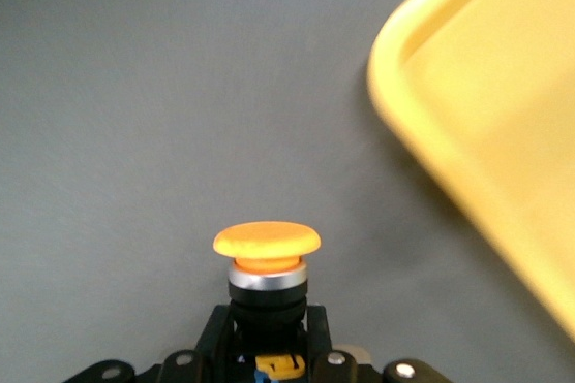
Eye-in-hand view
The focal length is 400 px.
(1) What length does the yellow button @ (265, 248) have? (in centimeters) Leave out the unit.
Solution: 3.8
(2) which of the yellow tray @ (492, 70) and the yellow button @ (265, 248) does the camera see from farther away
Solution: yellow tray
